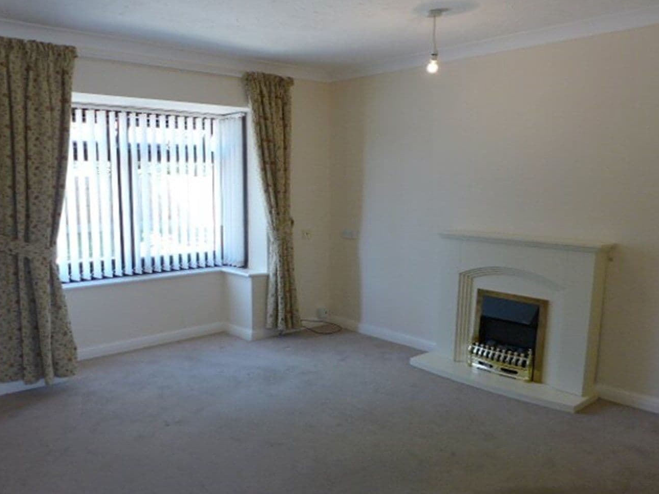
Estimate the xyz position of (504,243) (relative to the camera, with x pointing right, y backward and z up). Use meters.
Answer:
(1.36, -4.43, 0.02)

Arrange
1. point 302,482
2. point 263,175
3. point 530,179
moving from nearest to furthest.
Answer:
point 302,482
point 530,179
point 263,175

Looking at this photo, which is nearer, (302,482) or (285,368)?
(302,482)

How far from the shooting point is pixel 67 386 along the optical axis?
167 inches

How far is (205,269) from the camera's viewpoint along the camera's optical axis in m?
5.77

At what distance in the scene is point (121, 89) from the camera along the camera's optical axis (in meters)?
4.56

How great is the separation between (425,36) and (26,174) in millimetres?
3151

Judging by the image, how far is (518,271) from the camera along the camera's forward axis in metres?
4.39

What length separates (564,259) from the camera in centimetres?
410

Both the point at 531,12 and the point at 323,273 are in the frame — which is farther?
the point at 323,273

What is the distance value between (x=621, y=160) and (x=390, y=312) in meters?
2.48

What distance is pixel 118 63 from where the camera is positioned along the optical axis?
14.9 ft

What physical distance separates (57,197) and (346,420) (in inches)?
105

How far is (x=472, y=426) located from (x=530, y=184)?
6.38 feet

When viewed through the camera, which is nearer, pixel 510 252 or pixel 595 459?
pixel 595 459

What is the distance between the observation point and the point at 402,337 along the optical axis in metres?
5.50

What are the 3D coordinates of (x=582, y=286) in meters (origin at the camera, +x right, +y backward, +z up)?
(1.77, -4.02, -0.28)

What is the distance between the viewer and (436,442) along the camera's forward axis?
11.3 ft

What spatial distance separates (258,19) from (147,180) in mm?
2129

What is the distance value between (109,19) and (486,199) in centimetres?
320

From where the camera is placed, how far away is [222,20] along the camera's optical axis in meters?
3.93

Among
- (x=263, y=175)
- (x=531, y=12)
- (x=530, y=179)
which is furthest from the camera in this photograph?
(x=263, y=175)

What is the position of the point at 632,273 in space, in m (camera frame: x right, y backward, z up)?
(2.10, -4.00, -0.18)
